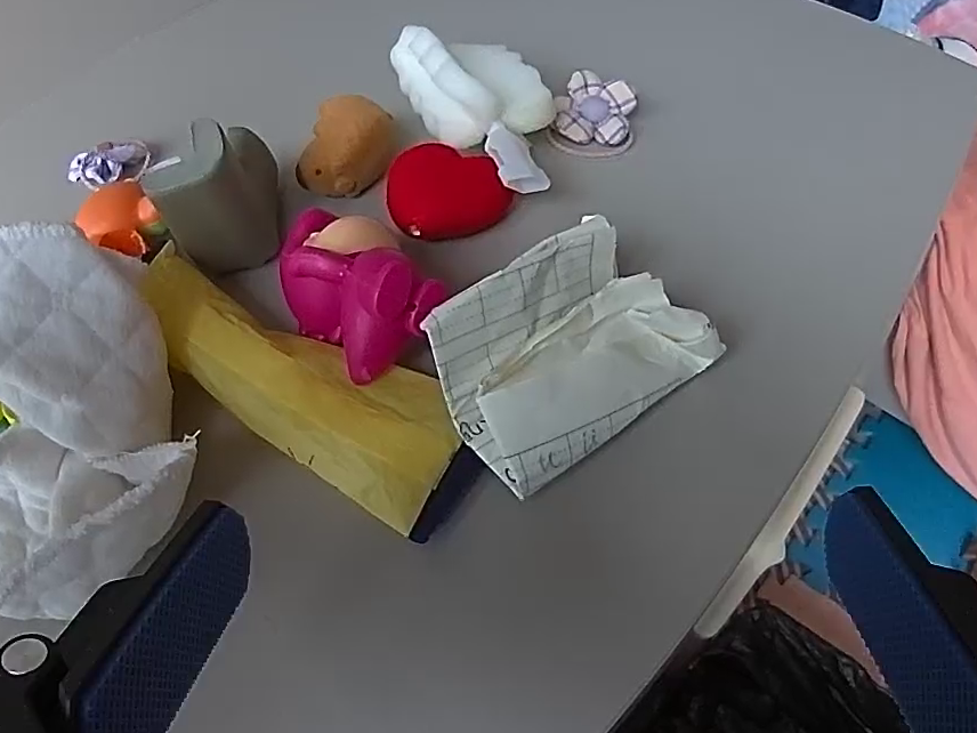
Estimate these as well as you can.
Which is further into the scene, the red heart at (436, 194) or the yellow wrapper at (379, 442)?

the red heart

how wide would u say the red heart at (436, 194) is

45 mm

